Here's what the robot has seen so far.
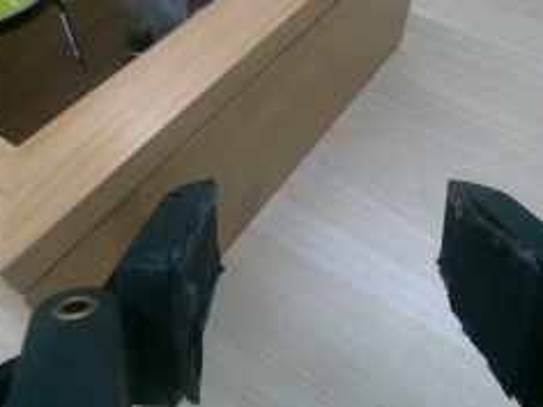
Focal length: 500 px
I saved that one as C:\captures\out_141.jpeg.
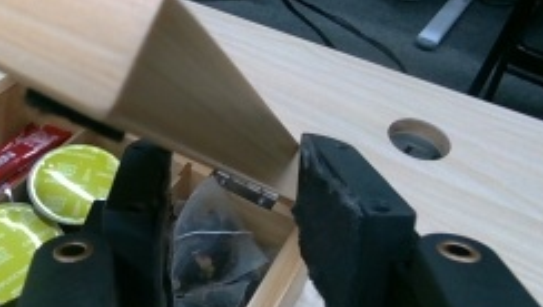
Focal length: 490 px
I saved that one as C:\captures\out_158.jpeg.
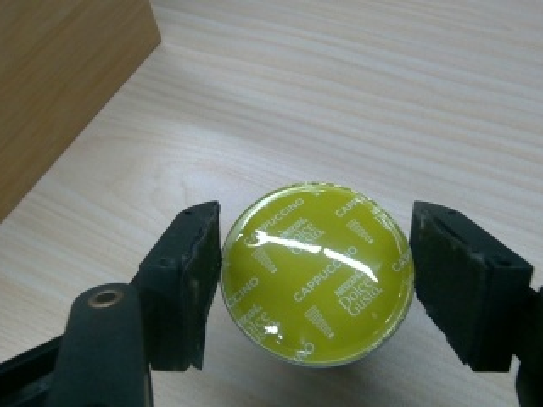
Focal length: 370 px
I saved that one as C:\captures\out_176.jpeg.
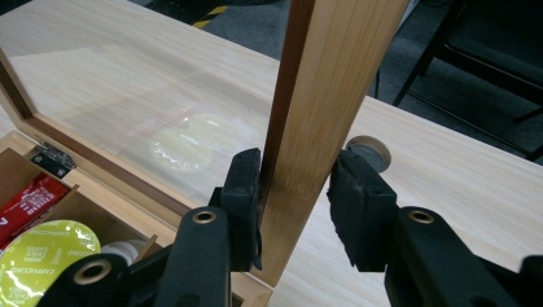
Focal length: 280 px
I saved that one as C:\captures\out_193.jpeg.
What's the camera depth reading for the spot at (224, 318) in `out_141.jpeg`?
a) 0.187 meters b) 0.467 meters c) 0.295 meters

a)

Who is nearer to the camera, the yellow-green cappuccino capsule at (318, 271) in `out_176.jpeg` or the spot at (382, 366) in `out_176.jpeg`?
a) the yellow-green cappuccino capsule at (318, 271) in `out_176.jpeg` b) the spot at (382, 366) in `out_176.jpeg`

a)

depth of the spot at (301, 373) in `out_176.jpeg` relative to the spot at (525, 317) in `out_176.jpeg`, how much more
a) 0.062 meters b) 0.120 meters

a)

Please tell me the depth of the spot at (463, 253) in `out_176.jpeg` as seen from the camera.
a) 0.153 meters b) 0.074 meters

b)

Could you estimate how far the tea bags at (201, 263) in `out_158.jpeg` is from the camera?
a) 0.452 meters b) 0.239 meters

b)

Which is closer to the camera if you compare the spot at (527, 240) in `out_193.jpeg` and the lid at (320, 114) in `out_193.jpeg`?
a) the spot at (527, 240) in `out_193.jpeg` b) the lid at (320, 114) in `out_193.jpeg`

b)

